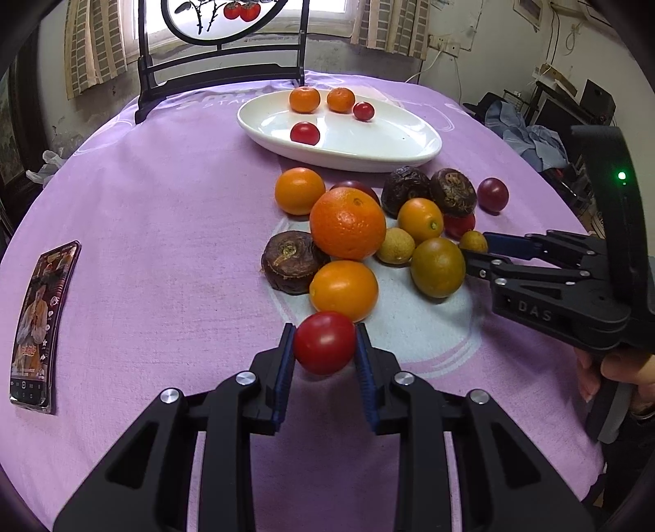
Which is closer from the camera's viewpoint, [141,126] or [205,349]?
[205,349]

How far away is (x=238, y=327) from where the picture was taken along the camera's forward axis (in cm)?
13.7

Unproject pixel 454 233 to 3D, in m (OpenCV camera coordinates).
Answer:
(0.112, -0.031, 0.193)

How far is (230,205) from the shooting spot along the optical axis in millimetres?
196

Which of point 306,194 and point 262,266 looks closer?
point 262,266

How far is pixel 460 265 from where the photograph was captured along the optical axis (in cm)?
14.2

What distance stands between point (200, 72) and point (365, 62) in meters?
0.863

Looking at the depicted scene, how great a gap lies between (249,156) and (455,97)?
138.2 cm

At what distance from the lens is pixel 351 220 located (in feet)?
0.411

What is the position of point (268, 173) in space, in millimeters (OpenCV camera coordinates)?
(-53, -93, 226)

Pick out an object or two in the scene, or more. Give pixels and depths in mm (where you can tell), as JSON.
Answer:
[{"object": "phone", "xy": [39, 323]}, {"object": "white oval plate", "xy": [368, 164], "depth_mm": 204}, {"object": "black wooden stand", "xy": [221, 78], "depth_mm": 385}, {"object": "small red cherry tomato", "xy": [324, 343], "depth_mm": 104}]

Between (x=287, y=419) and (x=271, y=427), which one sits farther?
(x=287, y=419)

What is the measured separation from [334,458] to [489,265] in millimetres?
146

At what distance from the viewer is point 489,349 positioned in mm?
138

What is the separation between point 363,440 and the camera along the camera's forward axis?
10.5 cm

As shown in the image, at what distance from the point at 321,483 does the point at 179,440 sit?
0.255 ft

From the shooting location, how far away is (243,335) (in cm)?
13.4

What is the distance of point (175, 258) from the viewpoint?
16.0 cm
